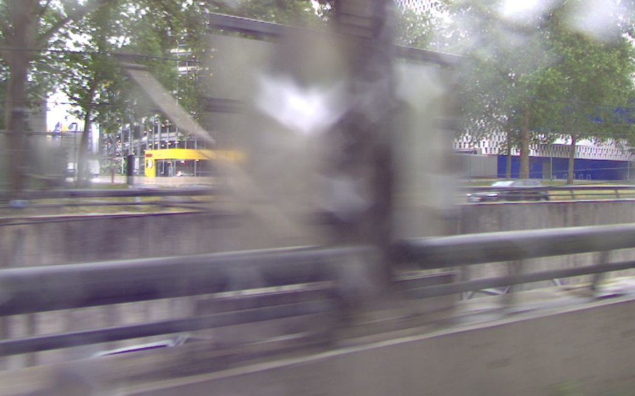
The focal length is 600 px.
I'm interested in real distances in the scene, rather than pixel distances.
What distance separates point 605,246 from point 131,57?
23885 mm

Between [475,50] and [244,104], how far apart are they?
807 inches

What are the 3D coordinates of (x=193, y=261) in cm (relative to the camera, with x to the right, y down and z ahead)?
(-224, 110, 1071)

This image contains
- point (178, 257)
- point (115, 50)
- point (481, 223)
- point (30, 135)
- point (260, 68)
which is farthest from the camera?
point (260, 68)

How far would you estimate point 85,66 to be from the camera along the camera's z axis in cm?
3626

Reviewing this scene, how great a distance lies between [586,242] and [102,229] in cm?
1451

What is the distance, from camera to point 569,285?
18.3 meters

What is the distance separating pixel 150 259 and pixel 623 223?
15.7 meters

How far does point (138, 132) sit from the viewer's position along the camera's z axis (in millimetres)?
22846

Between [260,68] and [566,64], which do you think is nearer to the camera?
[260,68]

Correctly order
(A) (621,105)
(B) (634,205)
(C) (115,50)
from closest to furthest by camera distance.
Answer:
(B) (634,205) < (C) (115,50) < (A) (621,105)

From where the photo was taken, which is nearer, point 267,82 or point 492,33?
point 267,82

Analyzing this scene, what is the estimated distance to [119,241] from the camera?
32.1 feet

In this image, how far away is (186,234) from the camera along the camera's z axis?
34.6 feet

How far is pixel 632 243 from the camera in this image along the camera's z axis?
20395mm

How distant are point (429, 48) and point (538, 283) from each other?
37.3 metres

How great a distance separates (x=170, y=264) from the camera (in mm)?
10403

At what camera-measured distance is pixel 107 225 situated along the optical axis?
9671 millimetres

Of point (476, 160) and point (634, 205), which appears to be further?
point (476, 160)

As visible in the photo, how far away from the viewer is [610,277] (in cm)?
1975

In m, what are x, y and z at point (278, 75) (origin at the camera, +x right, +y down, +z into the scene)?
(-2.65, -7.87, 40.04)

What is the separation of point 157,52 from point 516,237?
22333mm

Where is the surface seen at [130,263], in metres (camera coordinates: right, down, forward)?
(-3.16, 1.07, 9.87)
